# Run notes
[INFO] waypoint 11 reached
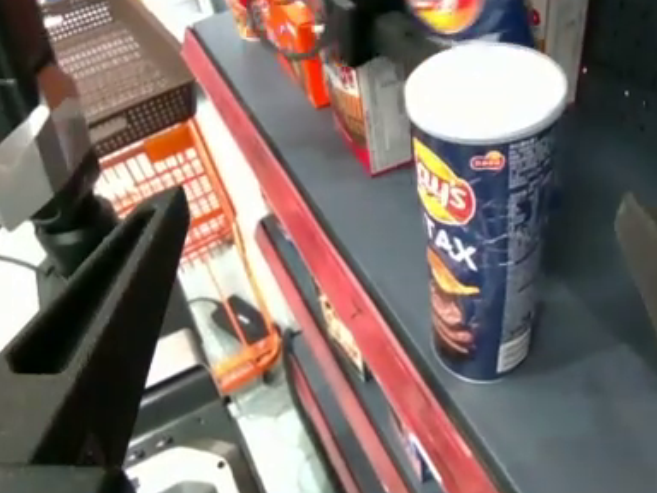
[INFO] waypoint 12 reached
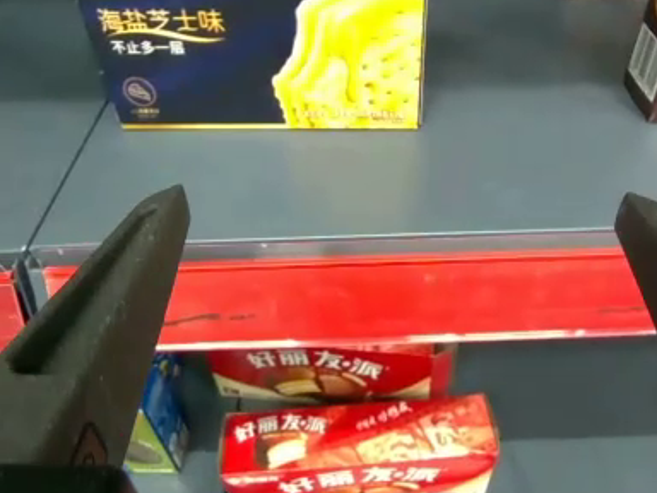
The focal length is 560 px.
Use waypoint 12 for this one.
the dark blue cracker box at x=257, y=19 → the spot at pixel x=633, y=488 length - 57.2 cm
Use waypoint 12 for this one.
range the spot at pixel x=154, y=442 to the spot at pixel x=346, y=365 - 19.6 cm
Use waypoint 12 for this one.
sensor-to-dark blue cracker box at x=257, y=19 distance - 25.3 cm
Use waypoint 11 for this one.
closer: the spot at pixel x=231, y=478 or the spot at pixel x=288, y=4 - the spot at pixel x=231, y=478
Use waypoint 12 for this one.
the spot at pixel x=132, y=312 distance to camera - 9.7 cm
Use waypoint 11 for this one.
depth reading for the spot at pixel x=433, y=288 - 33.5 cm
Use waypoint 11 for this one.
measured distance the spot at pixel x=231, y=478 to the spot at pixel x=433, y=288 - 26.2 cm
